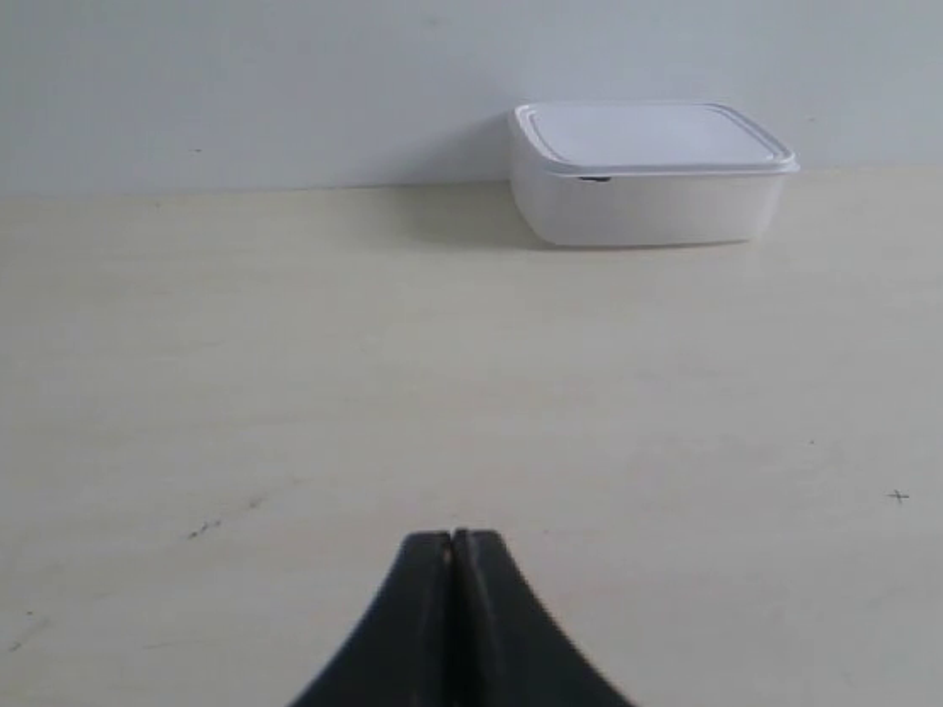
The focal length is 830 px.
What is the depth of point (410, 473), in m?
0.393
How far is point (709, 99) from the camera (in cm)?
67.0
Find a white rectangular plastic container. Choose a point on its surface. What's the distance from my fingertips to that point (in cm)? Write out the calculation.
Where the fingertips would meet: at (455, 593), depth ≈ 12.0 cm
White rectangular plastic container: at (607, 174), depth ≈ 54.7 cm
Ahead = object depth - fingertip depth = 54.7 - 12.0 = 42.7 cm
Right of the fingertips ≈ 10.5 cm
Down from the fingertips ≈ -16.0 cm
Distance = √(ahead² + right² + down²) = √(42.7² + 10.5² + (-16.0)²) = 46.8 cm
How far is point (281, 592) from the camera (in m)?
0.334
